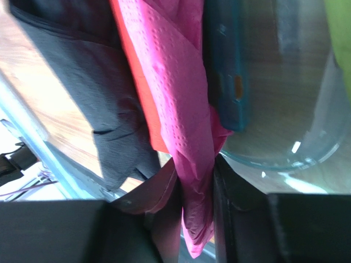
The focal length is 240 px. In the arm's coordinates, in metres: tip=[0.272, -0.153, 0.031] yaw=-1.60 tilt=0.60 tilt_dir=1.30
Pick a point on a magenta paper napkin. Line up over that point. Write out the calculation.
Magenta paper napkin: pixel (186, 109)
Where the gripper would land: (213, 138)
Error right in the picture ≈ 0.014 m, after correcting for the viewing angle (in raw pixels, the point is left of the landing spot)
Error up in the picture ≈ 0.060 m
Picture right, in the arm's axes = (cos(yaw), sin(yaw)) = (cos(-1.60), sin(-1.60)) = (-0.029, -1.000)
Picture up, in the arm's axes = (-sin(yaw), cos(yaw)) = (1.000, -0.029)
Move = error right × picture right + error up × picture up = 0.014 × (-0.029, -1.000) + 0.060 × (1.000, -0.029) = (0.060, -0.016) m
Goal = tip + move = (0.272, -0.153) + (0.060, -0.016) = (0.332, -0.169) m
Distance to move = √(0.060² + (-0.016)²) = 0.062 m
Lined up before the move (within 0.02 m)? 0.062 ≥ 0.02, so no
